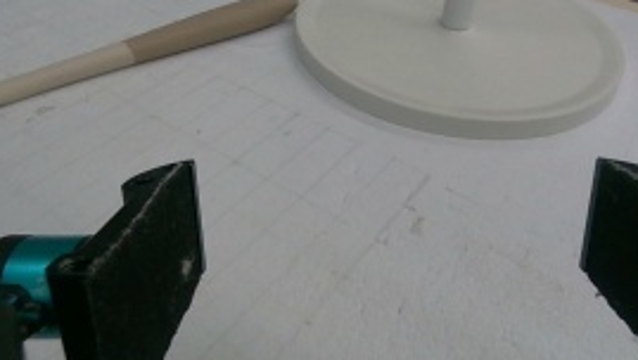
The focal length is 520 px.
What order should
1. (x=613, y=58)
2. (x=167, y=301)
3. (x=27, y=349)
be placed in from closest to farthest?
(x=167, y=301), (x=27, y=349), (x=613, y=58)

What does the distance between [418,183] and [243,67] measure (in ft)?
0.43

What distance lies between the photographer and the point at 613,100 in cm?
29.0

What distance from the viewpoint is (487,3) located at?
0.35 metres

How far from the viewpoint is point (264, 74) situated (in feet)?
0.99

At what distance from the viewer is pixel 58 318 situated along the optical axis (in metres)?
0.07

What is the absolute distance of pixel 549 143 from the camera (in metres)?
0.26

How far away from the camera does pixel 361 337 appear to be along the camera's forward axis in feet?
0.59

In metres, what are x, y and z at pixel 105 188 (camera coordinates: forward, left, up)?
(0.231, 0.094, -0.004)

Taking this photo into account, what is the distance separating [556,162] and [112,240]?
231 mm

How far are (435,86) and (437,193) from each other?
0.07 meters

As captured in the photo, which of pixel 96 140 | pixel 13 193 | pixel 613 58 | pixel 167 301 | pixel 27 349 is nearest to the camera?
pixel 167 301

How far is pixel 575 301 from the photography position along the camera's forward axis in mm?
192

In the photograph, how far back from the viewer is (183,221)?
96 mm

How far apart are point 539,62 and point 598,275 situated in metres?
0.23

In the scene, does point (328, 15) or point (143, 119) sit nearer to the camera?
point (143, 119)

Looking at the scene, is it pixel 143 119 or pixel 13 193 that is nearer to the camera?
pixel 13 193

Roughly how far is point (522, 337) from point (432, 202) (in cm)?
6.9

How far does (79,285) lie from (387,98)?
22.0cm

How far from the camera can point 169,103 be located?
279 millimetres

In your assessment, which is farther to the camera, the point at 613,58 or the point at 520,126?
the point at 613,58

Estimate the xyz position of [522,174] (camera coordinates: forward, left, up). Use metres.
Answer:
(0.243, -0.098, 0.003)

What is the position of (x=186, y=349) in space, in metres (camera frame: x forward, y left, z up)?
(0.177, 0.045, -0.057)
